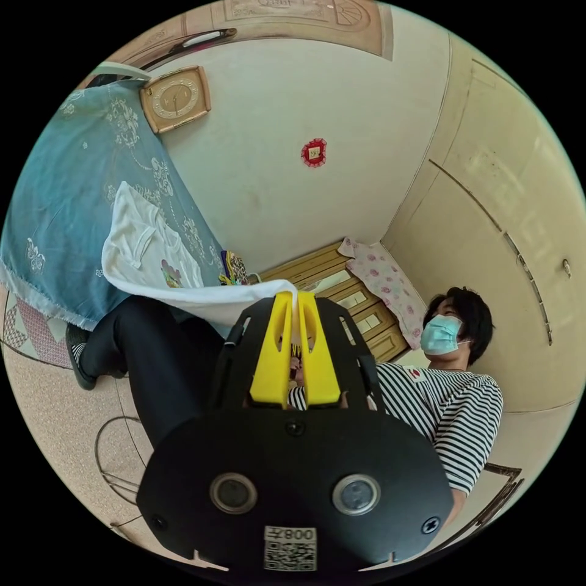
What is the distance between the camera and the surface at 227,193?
171 cm.
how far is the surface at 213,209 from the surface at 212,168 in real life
53 cm.
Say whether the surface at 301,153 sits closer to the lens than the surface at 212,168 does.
No.
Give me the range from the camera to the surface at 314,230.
295 cm.
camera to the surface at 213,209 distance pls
180 cm.
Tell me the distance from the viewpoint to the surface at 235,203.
188 cm.
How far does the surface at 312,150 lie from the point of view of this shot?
161 cm.
